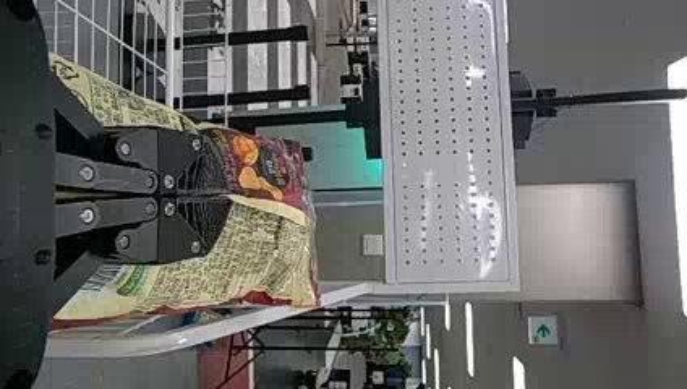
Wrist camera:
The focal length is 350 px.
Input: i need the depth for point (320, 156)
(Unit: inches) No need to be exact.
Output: 88
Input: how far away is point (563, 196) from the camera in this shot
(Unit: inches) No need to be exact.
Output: 81
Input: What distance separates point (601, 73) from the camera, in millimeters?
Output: 2347
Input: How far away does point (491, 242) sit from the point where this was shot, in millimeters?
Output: 523
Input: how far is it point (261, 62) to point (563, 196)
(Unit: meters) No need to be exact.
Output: 3.19
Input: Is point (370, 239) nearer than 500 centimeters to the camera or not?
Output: yes
